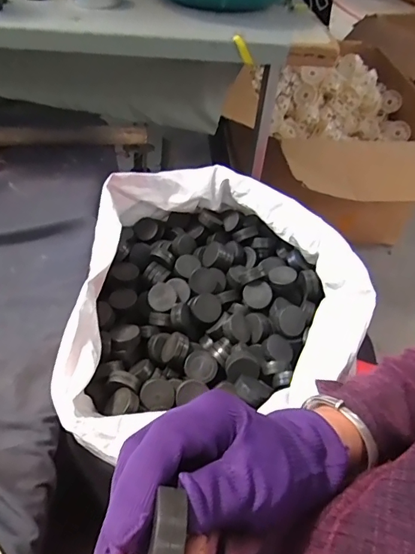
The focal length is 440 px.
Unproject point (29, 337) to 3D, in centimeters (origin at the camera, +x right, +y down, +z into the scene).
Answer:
(-17.5, 5.9, 42.3)

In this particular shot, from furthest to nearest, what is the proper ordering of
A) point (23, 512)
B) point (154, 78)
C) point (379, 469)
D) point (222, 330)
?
1. point (154, 78)
2. point (222, 330)
3. point (23, 512)
4. point (379, 469)

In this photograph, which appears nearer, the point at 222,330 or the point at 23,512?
the point at 23,512

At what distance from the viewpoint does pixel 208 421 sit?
0.23 m

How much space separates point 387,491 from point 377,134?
123.3cm

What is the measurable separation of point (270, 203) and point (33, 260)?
0.954 feet

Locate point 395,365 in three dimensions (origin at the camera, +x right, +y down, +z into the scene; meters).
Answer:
(0.147, 0.068, 0.352)

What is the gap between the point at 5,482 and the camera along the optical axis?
13.07 inches

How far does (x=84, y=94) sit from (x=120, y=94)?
2.27 inches

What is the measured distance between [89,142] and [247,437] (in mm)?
546

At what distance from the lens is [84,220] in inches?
20.90

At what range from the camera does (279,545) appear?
0.29 metres

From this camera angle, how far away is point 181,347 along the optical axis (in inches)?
17.90

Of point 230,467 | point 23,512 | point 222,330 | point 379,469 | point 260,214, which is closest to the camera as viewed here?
point 230,467

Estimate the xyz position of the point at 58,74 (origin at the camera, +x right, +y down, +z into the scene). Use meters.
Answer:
(-0.229, -0.312, 0.645)

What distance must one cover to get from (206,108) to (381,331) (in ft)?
2.37

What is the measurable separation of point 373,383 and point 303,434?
0.318 ft

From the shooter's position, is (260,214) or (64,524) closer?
(64,524)

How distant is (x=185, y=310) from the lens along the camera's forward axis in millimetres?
493

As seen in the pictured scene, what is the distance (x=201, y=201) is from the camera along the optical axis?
22.85 inches

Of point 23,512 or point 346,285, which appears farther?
point 346,285

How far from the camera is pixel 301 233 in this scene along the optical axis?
523mm

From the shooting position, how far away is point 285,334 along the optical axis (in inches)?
19.18
